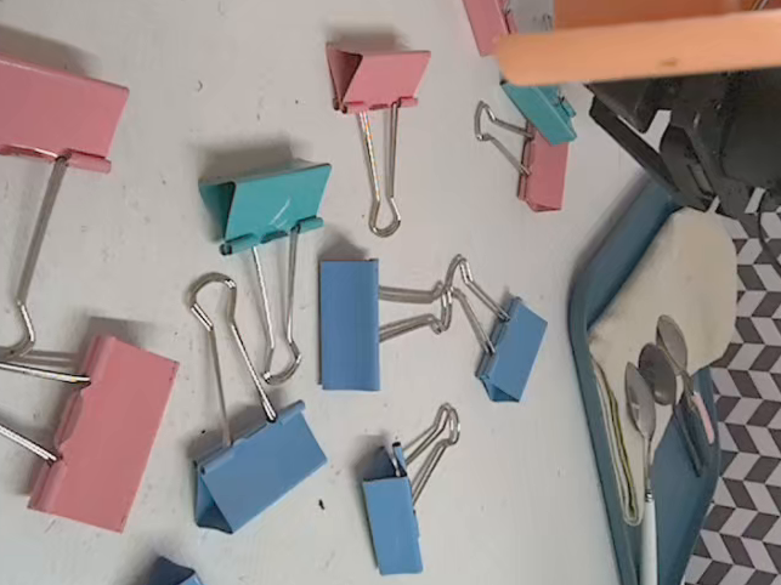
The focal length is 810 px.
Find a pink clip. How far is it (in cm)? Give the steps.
Location: (11, 107)
Opposite edges: (8, 155), (26, 62)
Size in the image = sqrt((26 - 8)**2 + (155 - 62)**2) = 95 px
Real size ~ 2.5 cm
Depth = focal length * real size / size in the image = 810 * 2.5 / 95 = 21.3 cm
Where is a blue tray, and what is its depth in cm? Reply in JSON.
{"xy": [691, 456], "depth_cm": 73.8}
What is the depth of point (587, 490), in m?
0.579
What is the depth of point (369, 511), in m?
0.374
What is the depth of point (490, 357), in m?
0.461
